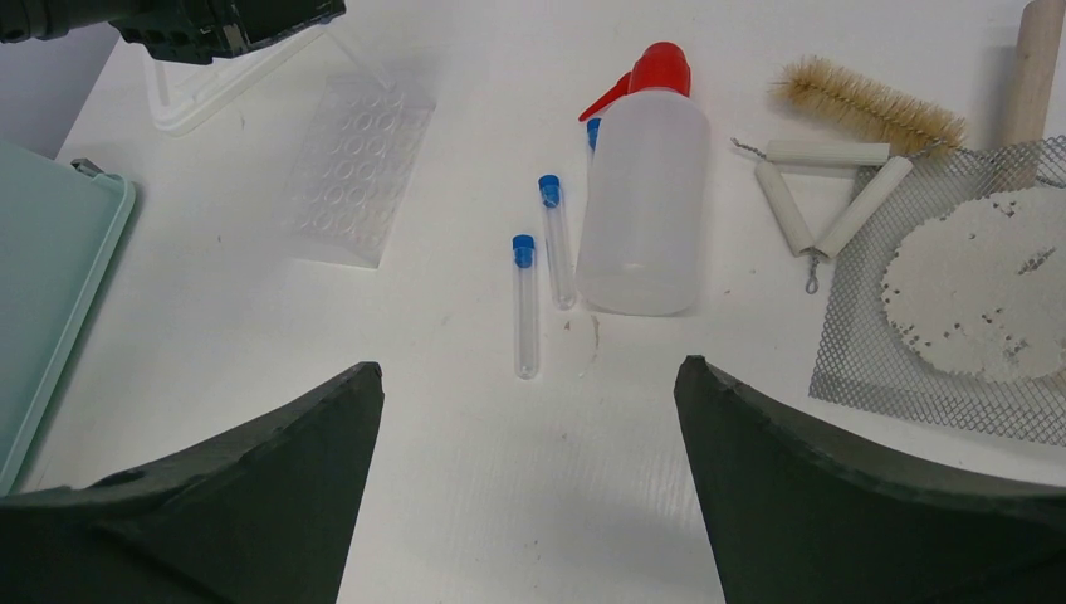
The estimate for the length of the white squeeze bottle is 14.4cm.
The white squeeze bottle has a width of 5.6cm.
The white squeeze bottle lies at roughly 24.5cm from the camera.
